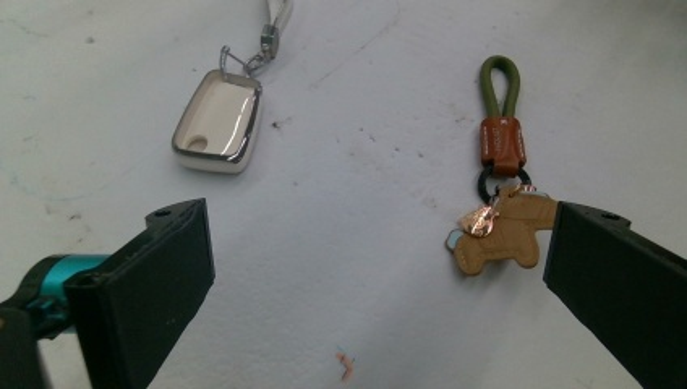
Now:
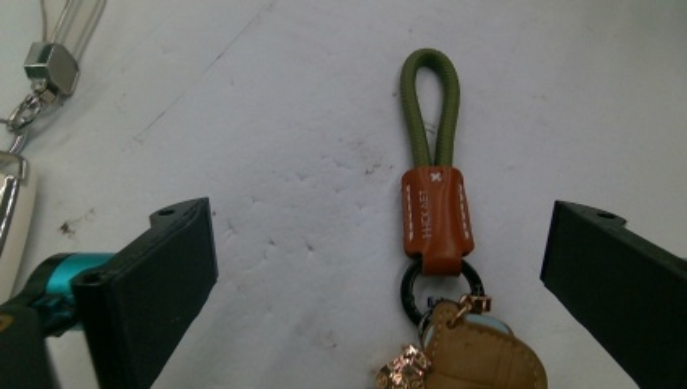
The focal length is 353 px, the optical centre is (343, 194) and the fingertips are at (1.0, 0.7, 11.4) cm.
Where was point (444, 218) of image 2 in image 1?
[509, 145]
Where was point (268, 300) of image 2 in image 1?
[394, 177]
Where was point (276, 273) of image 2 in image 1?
[399, 164]
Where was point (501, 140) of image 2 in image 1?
[546, 115]
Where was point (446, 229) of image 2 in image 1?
[509, 148]
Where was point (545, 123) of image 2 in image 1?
[577, 110]
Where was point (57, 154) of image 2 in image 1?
[268, 88]
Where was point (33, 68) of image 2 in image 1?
[265, 37]
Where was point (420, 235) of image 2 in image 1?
[493, 150]
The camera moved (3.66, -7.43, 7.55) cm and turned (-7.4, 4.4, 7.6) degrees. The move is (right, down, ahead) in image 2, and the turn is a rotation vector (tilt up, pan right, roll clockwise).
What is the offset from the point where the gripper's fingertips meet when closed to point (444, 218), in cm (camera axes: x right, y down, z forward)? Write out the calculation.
In image 1: (509, 145)
Lens distortion: small
With the camera's turn undone = (509, 145) rotated by (7.4, -4.4, -7.6) degrees = (471, 80)
Disparity in y = 80 - 218 = -138 px
Pixels from centre = 80 - 194 = -114 px
Depth = (focal length · move down - pixels from centre · move ahead) / disparity = (353 · (-7.43) - (-114) · 7.55) / (-138) = (-2622.79 - (-860.7)) / (-138) = -1762.09 / (-138) = 12.8 cm
Right of the camera = (x - centre x) · depth / focal length = (444 - 343) · 12.8 / 353 = 3.7 cm
Down from the camera = (y - centre y) · depth / focal length = (218 - 194) · 12.8 / 353 = 0.9 cm
From the fingertips = (right, down, depth) - fingertips = (3.7, 0.9, 12.8) - (1.0, 0.7, 11.4) = (2.7, 0.2, 1.4) cm
Would the fingertips close on that exact spot? maybe
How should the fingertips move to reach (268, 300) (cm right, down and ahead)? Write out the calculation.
In image 1: (394, 177)
Lens distortion: small
With the camera's turn undone = (394, 177) rotated by (7.4, -4.4, -7.6) degrees = (361, 126)
Disparity in y = 126 - 300 = -174 px
Pixels from centre = 126 - 194 = -68 px
Depth = (focal length · move down - pixels from centre · move ahead) / disparity = (353 · (-7.43) - (-68) · 7.55) / (-174) = (-2622.79 - (-513.4)) / (-174) = -2109.39 / (-174) = 12.1 cm
Right of the camera = (x - centre x) · depth / focal length = (268 - 343) · 12.1 / 353 = -2.6 cm
Down from the camera = (y - centre y) · depth / focal length = (300 - 194) · 12.1 / 353 = 3.6 cm
From the fingertips = (right, down, depth) - fingertips = (-2.6, 3.6, 12.1) - (1.0, 0.7, 11.4) = (-3.6, 2.9, 0.7) cm
Would the fingertips close on that exact spot? no
